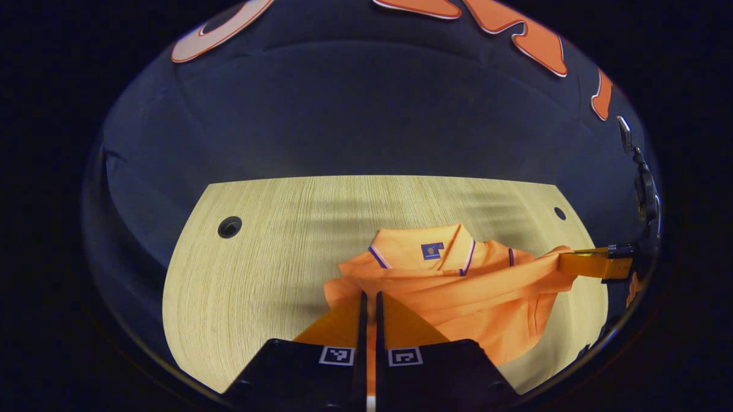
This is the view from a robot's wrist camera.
* **the point at (288,88) depth value:** 23 cm
* **camera range to the table at (274,258):** 27 cm
* **the point at (400,266) observed depth:** 26 cm
* **viewer distance to the point at (218,262):** 25 cm
* **camera range gap the point at (299,313) over the point at (297,352):** 16 cm
